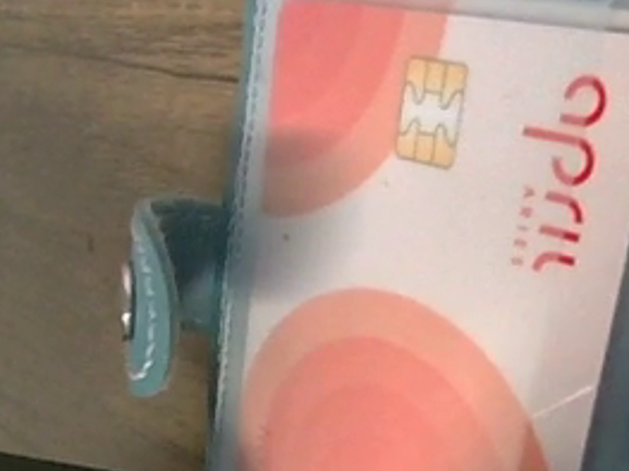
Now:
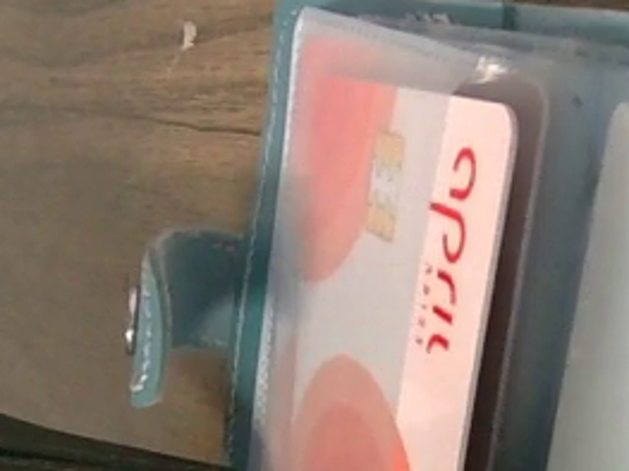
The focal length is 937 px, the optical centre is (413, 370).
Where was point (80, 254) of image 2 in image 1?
[34, 209]
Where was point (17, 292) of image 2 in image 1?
out of view
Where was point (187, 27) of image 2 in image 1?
out of view
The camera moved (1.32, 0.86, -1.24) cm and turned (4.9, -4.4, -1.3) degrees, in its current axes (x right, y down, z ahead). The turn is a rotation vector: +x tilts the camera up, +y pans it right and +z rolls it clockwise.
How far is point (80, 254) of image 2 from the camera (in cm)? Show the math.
Match in image 1: (34, 209)
Lens distortion: small
With the camera's turn undone = (34, 209) rotated by (-4.9, 4.4, 1.3) degrees = (122, 286)
Parallax in x = 122 - 80 = 42 px
Pixels from centre = 122 - 413 = -291 px
Depth = (focal length × move right - pixels from centre × move ahead) / parallax = (937 × 1.32 - (-291) × (-1.24)) / 42 = (1236.84 - 360.84) / 42 = 876 / 42 = 20.9 cm
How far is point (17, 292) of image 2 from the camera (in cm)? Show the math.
Match in image 1: out of view, so can't triangulate
Depth by eye ≈ 24.3 cm
